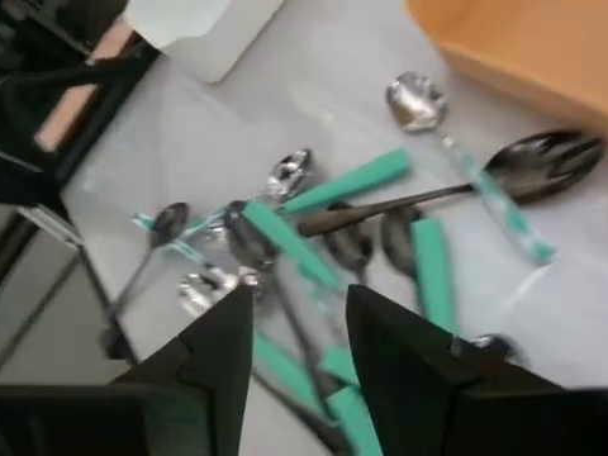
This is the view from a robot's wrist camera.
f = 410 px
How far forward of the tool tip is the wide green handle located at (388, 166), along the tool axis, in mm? 219 mm
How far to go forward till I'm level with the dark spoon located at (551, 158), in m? 0.153 m
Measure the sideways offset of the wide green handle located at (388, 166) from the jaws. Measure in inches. Right 3.5 in
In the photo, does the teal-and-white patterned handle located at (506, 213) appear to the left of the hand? No
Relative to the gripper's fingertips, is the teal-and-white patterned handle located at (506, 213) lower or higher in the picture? Higher
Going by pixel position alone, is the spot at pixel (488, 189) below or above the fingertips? Above
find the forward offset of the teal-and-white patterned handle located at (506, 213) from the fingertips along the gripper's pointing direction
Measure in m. 0.156 m
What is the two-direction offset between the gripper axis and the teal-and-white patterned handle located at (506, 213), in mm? Right 150 mm, down 27 mm
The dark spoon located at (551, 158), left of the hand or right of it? Right
